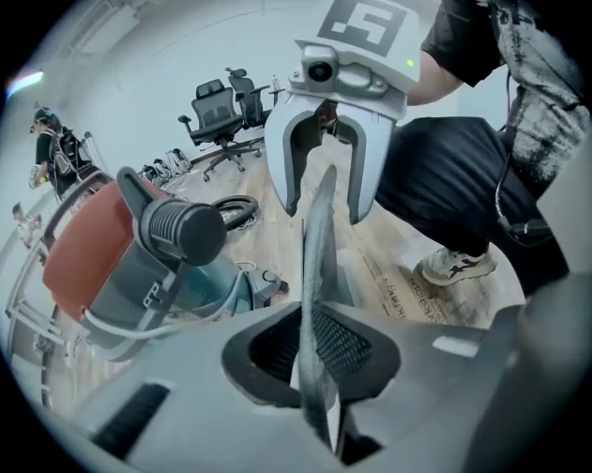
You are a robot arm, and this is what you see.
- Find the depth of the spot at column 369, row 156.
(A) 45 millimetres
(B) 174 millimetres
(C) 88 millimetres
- (C)
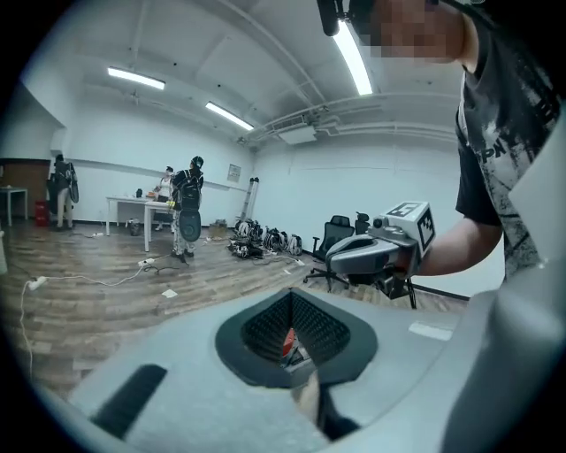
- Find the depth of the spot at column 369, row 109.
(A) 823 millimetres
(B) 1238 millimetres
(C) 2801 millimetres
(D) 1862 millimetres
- (D)
